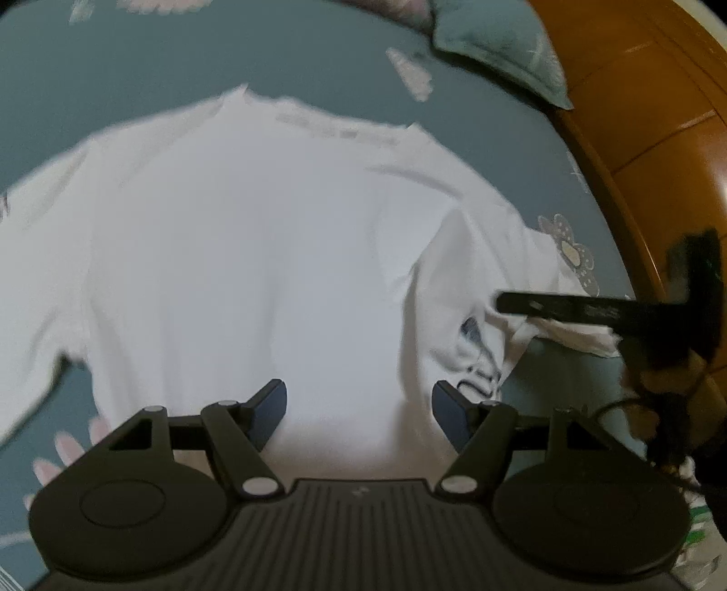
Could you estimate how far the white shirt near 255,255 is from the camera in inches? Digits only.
8.2
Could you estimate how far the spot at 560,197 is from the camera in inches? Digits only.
20.1
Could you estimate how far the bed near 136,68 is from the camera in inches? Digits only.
8.3
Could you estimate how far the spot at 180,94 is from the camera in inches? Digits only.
8.8
